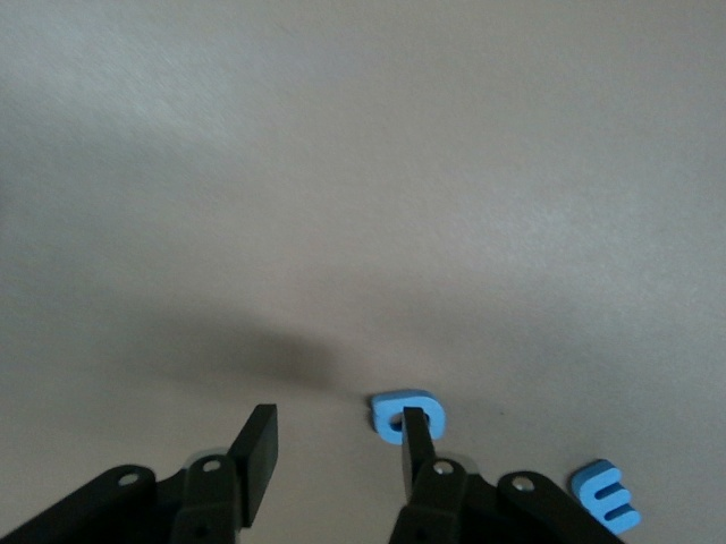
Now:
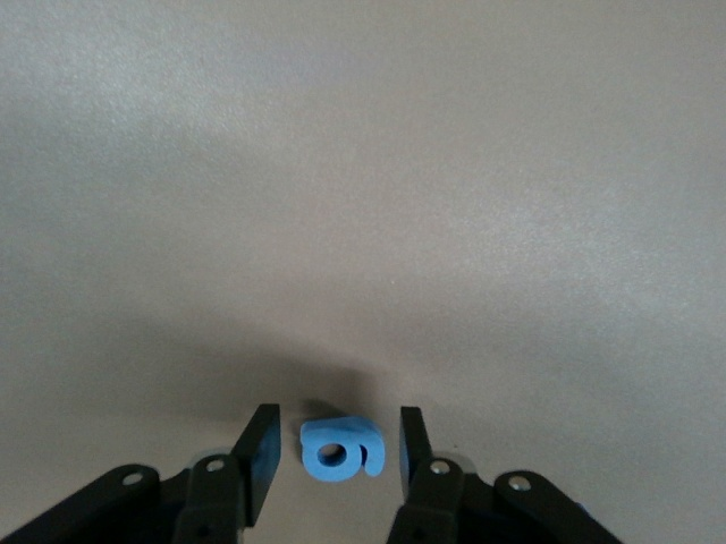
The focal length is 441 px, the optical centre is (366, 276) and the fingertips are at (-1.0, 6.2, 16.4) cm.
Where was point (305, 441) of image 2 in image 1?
[379, 411]
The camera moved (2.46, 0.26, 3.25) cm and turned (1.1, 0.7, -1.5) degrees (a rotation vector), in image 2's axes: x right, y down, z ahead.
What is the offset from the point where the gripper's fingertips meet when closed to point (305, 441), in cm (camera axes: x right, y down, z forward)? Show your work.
Match in image 1: (379, 411)
Lens distortion: small
Without the rotation = (379, 411) rotated by (-1.1, -0.7, 1.5) degrees = (370, 421)
Disparity in x = 370 - 305 = 65 px
Pixels from centre = 370 - 366 = 4 px
Depth = (focal length · move right - pixels from centre · move ahead) / disparity = (441 · 2.46 - 4 · 3.25) / 65 = (1084.86 - 13) / 65 = 1071.86 / 65 = 16.5 cm
Right of the camera = (x - centre x) · depth / focal length = (305 - 366) · 16.5 / 441 = -2.3 cm
Down from the camera = (y - centre y) · depth / focal length = (441 - 276) · 16.5 / 441 = 6.2 cm
From the fingertips = (right, down, depth) - fingertips = (-2.3, 6.2, 16.5) - (-1.0, 6.2, 16.4) = (-1.3, 0.0, 0.1) cm
Between the fingers? yes
